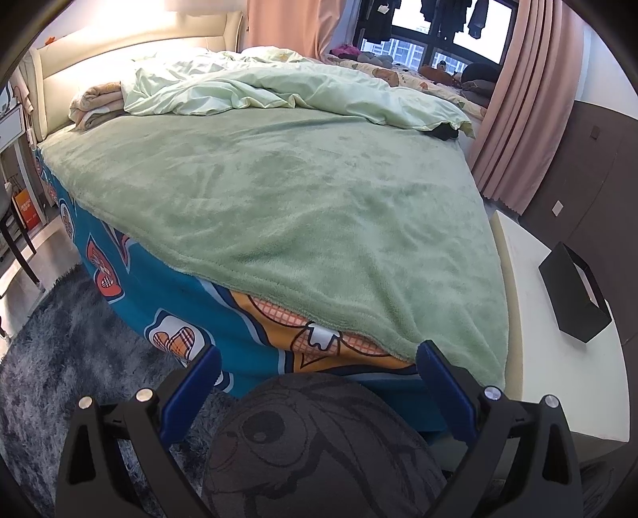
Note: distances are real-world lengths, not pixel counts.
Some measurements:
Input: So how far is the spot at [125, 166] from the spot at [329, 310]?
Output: 377 mm
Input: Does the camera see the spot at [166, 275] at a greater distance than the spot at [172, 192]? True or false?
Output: False
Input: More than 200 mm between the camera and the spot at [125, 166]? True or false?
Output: True
